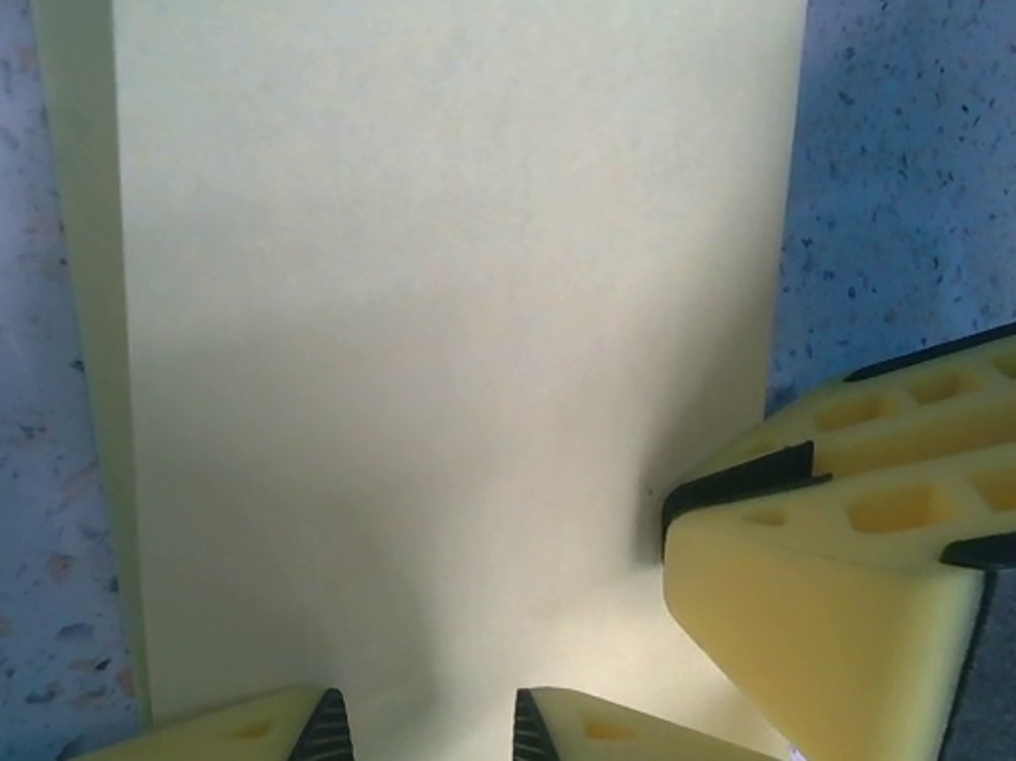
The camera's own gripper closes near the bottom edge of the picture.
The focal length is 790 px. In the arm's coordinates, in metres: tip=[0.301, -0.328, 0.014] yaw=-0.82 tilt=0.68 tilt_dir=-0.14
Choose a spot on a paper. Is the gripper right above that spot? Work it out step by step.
Paper: pixel (455, 204)
Going straight down, the gripper lands at: (398, 708)
Offset right in the image ≈ 0.006 m
Offset up in the image ≈ 0.062 m
Image right, in the arm's axes = (cos(yaw), sin(yaw)) = (cos(-0.82), sin(-0.82)) = (0.682, -0.731)
Image up, in the arm's axes = (-sin(yaw), cos(yaw)) = (0.731, 0.682)
Move = offset right × image right + offset up × image up = 0.006 × (0.682, -0.731) + 0.062 × (0.731, 0.682) = (0.049, 0.038) m
New position = tip + move = (0.301, -0.328) + (0.049, 0.038) = (0.350, -0.290) m
Distance to move = √(0.049² + 0.038²) = 0.062 m
Lined up (within 0.02 m)? 0.062 ≥ 0.02, so no
